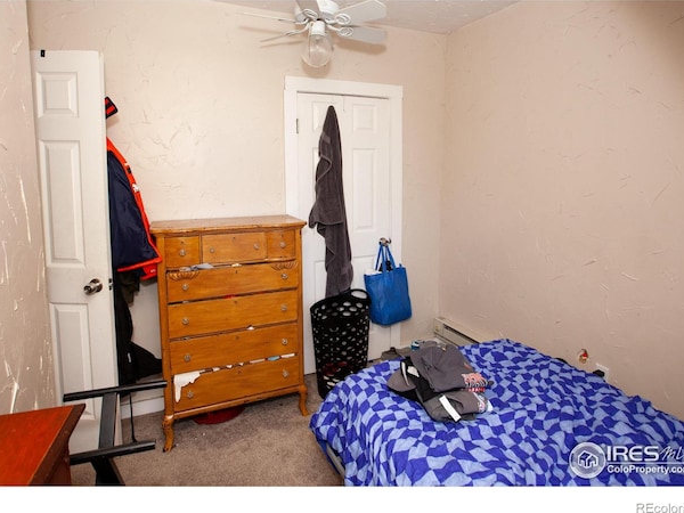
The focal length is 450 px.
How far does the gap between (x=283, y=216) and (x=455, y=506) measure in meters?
2.37

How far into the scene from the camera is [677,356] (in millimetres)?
2115

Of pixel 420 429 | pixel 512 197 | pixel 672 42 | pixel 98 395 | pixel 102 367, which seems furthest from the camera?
pixel 512 197

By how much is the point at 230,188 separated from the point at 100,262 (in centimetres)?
96

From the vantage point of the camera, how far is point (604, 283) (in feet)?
7.95

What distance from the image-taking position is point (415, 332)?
3.77 metres

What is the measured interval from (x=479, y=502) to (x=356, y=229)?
2656 millimetres

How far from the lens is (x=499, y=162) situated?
3078 mm

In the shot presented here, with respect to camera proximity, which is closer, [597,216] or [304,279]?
[597,216]

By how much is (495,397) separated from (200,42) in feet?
8.50

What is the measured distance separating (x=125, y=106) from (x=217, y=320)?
53.6 inches

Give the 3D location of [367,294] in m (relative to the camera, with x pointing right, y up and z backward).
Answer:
(0.19, -0.29, -3.41)

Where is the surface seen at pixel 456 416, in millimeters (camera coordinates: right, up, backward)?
(442, -618, -1750)

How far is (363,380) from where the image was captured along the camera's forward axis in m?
2.11

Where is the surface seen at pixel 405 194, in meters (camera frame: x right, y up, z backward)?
(0.50, 0.49, -3.55)

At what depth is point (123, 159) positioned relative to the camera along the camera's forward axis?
8.28 feet

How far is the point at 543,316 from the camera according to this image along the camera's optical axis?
2.82 m

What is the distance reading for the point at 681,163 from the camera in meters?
2.04

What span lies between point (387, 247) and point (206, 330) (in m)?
1.54

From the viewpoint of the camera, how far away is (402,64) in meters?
3.38

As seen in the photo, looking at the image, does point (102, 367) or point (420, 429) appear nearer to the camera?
point (420, 429)

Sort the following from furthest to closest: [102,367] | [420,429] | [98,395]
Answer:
[102,367] > [420,429] > [98,395]

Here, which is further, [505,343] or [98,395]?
[505,343]
